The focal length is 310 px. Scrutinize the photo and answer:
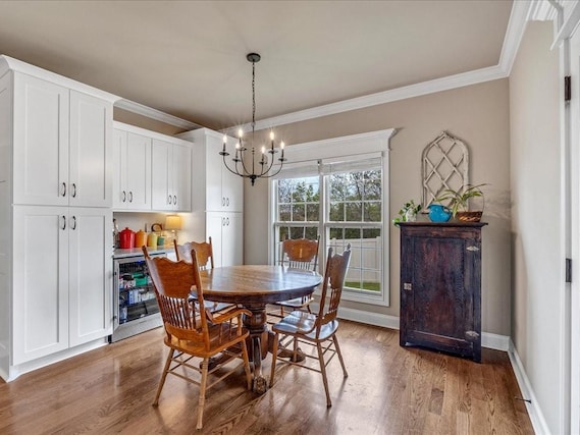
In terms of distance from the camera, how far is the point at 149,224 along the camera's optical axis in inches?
161

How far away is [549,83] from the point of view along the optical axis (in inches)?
68.3

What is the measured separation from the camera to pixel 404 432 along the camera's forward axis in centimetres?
186

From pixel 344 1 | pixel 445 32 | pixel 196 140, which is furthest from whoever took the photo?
pixel 196 140

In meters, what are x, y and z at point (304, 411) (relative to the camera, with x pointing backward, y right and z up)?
(-2.02, 0.09, -1.24)

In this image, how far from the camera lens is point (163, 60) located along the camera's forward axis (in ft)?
9.18

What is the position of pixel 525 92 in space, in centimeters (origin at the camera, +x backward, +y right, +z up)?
(-233, 169, 90)

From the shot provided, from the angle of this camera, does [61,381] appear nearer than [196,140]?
Yes

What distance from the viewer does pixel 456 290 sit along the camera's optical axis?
283cm

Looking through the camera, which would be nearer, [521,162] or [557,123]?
[557,123]

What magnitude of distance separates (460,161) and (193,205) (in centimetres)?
324

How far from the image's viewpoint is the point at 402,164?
140 inches

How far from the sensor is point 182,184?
13.7 feet

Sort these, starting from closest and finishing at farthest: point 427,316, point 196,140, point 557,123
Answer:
point 557,123
point 427,316
point 196,140

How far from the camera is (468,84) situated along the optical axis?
126 inches

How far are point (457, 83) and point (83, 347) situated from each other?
4.47 m

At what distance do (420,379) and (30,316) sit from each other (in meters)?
3.14

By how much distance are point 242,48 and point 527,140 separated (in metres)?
2.27

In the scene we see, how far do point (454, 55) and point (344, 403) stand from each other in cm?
296

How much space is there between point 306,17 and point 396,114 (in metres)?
1.75

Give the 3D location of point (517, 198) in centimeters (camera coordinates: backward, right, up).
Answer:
(-269, 188, 16)

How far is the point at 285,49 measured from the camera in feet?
8.68

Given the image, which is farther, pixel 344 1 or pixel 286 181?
pixel 286 181
